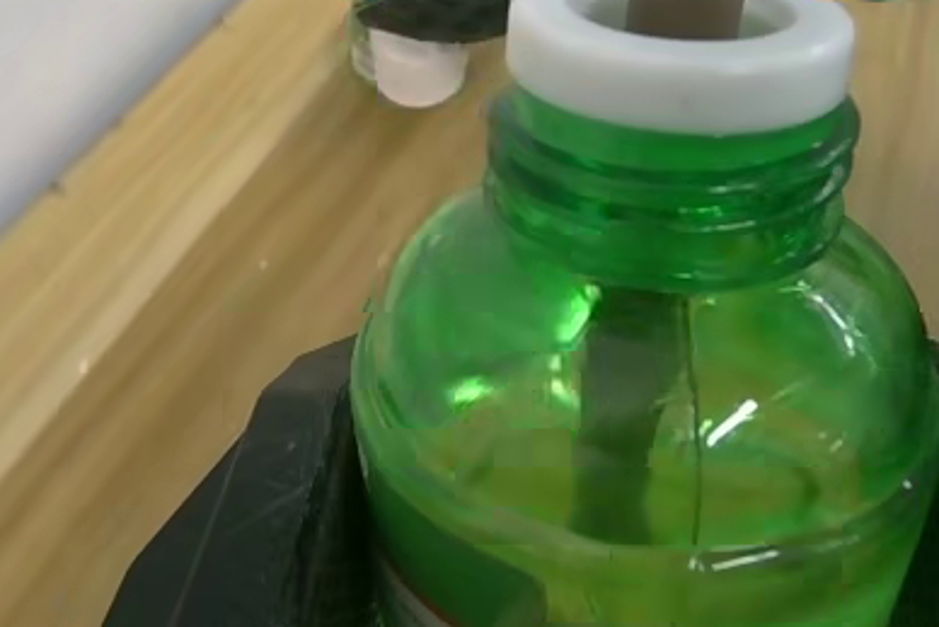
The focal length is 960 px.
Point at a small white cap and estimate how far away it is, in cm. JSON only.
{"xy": [778, 78], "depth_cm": 5.8}
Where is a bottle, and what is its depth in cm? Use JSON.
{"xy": [611, 623], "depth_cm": 6.4}
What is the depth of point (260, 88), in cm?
33.4
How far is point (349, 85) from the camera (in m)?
0.338
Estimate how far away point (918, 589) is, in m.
0.075
